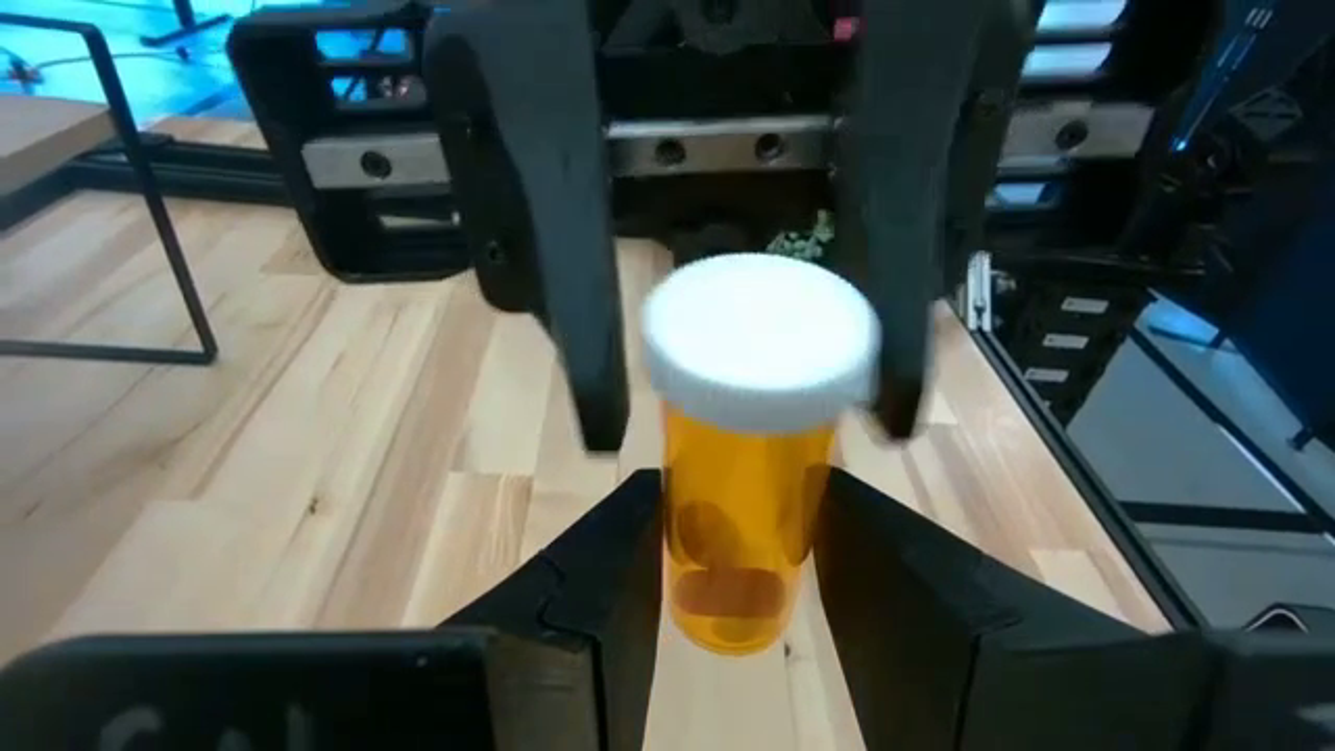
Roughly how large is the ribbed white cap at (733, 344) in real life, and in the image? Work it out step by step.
True size ≈ 2.6 cm
Endpoints: (647, 344), (879, 344)
Size in the image = 879 - 647 = 232 px
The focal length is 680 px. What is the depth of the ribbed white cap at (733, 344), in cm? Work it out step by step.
Distance = focal length · true size / size in the image = 680 · 2.6 / 232 = 7.6 cm
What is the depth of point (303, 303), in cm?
46.4
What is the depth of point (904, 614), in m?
0.072
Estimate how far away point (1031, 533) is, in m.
0.374
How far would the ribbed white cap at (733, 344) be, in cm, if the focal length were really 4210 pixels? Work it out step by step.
Distance = focal length · true size / size in the image = 4210 · 2.6 / 232 = 47.2 cm
